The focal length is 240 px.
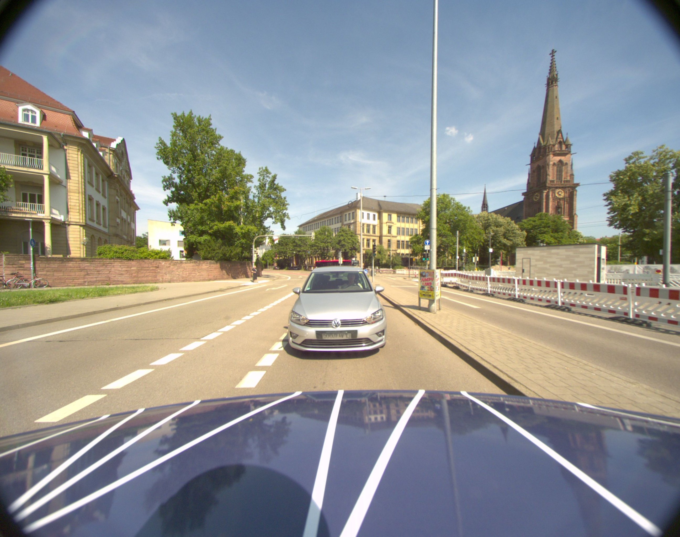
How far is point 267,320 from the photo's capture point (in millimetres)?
7831

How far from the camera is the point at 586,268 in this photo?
13367mm

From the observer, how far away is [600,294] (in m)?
7.54

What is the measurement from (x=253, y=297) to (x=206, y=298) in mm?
2649

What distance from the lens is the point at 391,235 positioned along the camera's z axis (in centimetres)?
6368

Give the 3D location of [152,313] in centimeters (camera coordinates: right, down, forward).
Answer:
(-743, 167, 937)

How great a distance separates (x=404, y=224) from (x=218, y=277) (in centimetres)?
6469

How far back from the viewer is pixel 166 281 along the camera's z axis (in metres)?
22.6

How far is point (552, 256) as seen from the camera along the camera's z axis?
1458cm

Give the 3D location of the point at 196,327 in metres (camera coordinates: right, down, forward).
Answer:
(-4.23, 1.65, 6.99)

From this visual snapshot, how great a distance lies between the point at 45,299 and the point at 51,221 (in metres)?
19.6

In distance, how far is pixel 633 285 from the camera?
1541 cm

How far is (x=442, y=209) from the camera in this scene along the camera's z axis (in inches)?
2428

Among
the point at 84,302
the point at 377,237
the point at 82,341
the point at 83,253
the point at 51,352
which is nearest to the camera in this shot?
the point at 51,352

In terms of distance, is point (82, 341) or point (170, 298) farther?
point (170, 298)

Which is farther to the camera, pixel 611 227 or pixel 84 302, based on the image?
pixel 611 227

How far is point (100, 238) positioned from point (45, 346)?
1457 inches

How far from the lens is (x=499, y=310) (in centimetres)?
884

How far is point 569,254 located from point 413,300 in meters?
11.1

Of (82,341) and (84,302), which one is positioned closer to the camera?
(82,341)

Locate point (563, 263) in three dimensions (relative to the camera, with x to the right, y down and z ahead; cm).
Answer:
(1318, -42, 1416)

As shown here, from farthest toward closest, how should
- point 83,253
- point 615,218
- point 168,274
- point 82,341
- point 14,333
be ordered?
point 615,218 > point 83,253 > point 168,274 > point 14,333 > point 82,341

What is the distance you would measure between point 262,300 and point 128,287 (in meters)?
11.5
